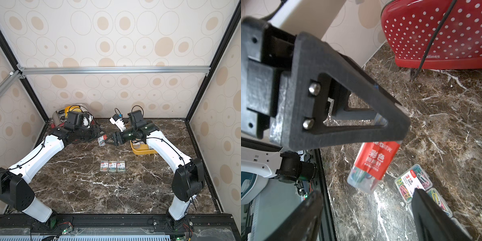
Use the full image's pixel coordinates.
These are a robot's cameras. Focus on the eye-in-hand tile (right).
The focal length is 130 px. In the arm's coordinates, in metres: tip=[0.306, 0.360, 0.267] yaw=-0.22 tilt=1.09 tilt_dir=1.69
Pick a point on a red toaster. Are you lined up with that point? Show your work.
Red toaster: at (446, 31)
Going straight down, the gripper lands at: (434, 202)
Error right in the picture ≈ 0.109 m
Error up in the picture ≈ 0.283 m
Picture right, in the arm's axes = (cos(yaw), sin(yaw)) = (cos(-0.22), sin(-0.22)) = (0.976, -0.218)
Picture up, in the arm's axes = (-sin(yaw), cos(yaw)) = (0.218, 0.976)
Move = error right × picture right + error up × picture up = 0.109 × (0.976, -0.218) + 0.283 × (0.218, 0.976) = (0.168, 0.252) m
Goal = tip + move = (0.306, 0.360) + (0.168, 0.252) = (0.474, 0.612) m
Length of the move = √(0.168² + 0.252²) = 0.303 m
Lined up (within 0.02 m)? 0.303 ≥ 0.02, so no
